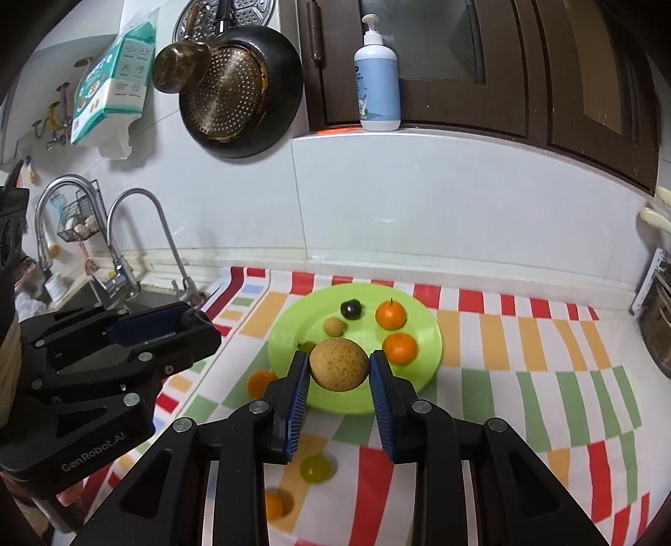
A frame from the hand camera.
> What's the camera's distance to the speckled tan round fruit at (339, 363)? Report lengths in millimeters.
109 mm
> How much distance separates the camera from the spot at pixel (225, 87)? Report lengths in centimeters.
25.1 cm
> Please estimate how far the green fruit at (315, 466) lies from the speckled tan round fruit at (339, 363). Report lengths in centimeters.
14.7 cm
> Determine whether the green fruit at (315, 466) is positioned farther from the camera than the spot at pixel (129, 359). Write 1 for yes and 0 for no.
1
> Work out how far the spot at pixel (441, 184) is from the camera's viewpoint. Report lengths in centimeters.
31.8 cm
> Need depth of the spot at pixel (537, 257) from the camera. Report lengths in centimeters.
33.1 cm
